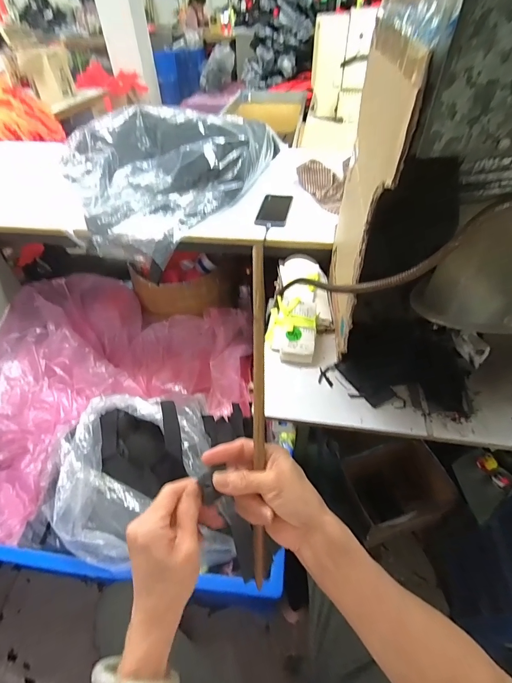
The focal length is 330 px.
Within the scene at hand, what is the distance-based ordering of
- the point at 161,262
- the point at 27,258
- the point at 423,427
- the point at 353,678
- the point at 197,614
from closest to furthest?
1. the point at 353,678
2. the point at 423,427
3. the point at 161,262
4. the point at 197,614
5. the point at 27,258

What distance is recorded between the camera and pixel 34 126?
1.42 meters

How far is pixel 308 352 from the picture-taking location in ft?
1.97

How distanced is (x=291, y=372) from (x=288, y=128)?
1.83 m

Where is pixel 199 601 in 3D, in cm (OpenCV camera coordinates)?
(-14.8, 68.7, 88.0)

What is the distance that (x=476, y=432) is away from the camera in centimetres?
50.1

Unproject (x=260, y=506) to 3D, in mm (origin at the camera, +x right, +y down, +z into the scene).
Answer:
(4, 158, 319)

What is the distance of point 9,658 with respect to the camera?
0.84 metres

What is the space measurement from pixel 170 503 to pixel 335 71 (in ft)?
5.37

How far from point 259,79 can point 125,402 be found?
2.02 meters

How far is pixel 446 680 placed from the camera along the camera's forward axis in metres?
0.27

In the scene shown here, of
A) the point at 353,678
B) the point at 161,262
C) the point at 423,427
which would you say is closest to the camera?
the point at 353,678

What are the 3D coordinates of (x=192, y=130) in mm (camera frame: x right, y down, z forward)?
(-152, -505, 798)

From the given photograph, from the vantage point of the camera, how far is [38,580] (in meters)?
0.93

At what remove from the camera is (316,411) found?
543 mm

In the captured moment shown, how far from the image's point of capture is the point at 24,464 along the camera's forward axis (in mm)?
828

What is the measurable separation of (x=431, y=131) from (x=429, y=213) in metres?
0.35

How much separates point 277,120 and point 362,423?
196.3cm

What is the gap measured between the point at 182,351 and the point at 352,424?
603 mm

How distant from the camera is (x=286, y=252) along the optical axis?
76.6 centimetres

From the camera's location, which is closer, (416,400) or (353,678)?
(353,678)

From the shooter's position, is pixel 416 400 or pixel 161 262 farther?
pixel 161 262

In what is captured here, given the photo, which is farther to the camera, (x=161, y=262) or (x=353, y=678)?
(x=161, y=262)
